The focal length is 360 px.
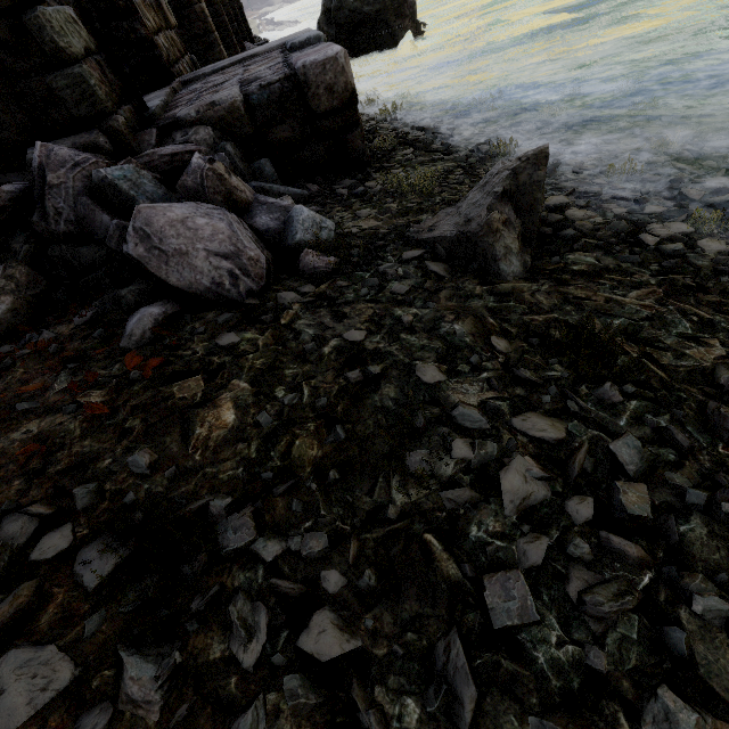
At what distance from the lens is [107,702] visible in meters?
0.92

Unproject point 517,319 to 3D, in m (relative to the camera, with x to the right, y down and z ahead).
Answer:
(0.85, -0.25, 2.02)

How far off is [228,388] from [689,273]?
2.77m

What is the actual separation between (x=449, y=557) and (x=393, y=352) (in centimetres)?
102

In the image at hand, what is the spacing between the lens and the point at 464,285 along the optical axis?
2.34m

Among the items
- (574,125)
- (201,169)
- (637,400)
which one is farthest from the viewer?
(574,125)

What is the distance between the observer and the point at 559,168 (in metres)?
4.00

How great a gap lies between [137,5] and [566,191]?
659 centimetres

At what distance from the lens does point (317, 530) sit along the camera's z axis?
1.22m

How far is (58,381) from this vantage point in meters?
1.91

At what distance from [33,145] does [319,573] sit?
184 inches

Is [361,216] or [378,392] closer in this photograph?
[378,392]

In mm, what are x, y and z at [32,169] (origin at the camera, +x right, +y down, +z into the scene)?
(-2452, -1442, 2691)

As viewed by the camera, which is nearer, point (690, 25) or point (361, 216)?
point (361, 216)

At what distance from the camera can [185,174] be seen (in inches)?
110

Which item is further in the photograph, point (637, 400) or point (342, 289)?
point (342, 289)

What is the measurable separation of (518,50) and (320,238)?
14348mm

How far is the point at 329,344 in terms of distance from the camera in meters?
1.98

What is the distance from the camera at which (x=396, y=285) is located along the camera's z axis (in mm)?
2342

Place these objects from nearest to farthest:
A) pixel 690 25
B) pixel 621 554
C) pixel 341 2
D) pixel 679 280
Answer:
pixel 621 554 → pixel 679 280 → pixel 690 25 → pixel 341 2

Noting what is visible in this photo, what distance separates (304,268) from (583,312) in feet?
5.82

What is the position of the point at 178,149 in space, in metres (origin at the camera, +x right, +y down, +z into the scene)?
(-1.74, -2.01, 3.41)

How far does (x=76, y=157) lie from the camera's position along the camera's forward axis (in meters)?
2.87
